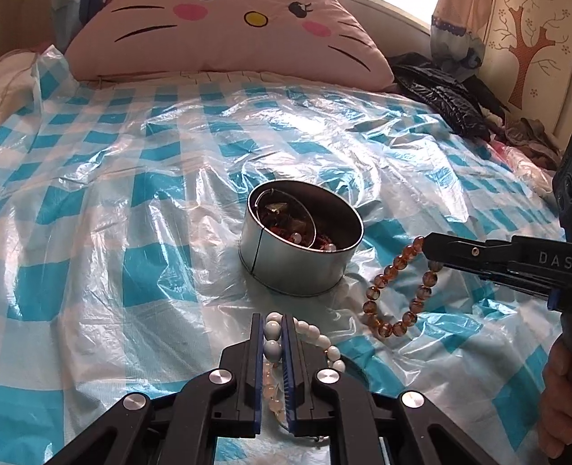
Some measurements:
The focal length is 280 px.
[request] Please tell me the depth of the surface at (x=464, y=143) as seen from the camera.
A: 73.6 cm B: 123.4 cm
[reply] A
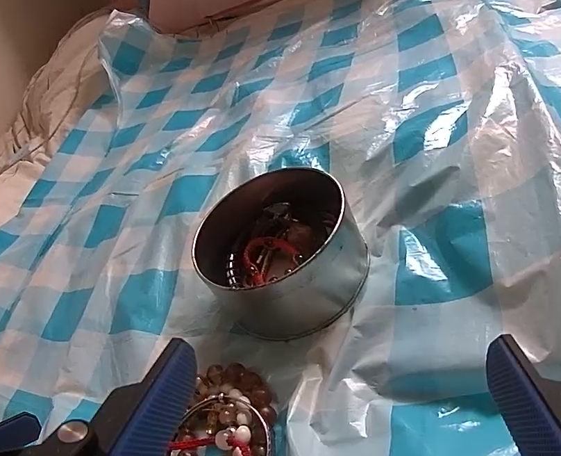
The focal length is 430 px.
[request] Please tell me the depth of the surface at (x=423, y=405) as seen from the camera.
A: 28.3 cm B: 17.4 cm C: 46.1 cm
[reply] B
